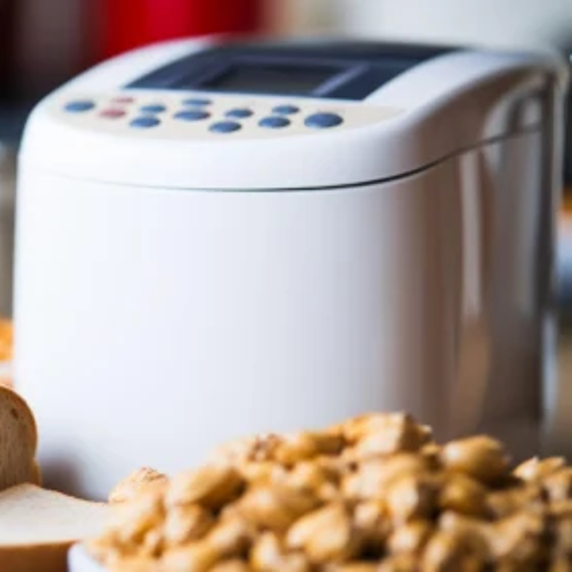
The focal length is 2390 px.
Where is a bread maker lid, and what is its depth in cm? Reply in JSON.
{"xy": [287, 111], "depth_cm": 124.7}
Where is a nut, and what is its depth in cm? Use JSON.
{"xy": [383, 474], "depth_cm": 102.6}
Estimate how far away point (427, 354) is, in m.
1.230
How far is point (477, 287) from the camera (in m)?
1.264
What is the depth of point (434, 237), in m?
1.227
